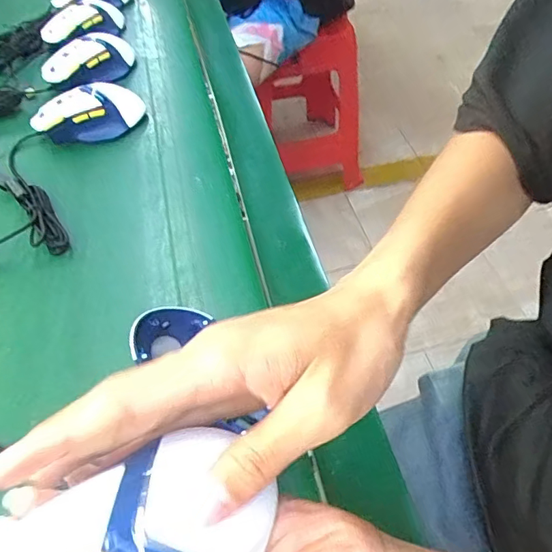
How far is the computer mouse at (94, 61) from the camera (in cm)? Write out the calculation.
Endpoints: (40, 69), (135, 55)
Real span ≈ 12.2 cm
Apparent span = √((135 - 40)² + (69 - 55)²) = 96 px
Focal length ≈ 490 px
Distance = focal length × real span / apparent span = 490 × 12.2 / 96 = 62.3 cm
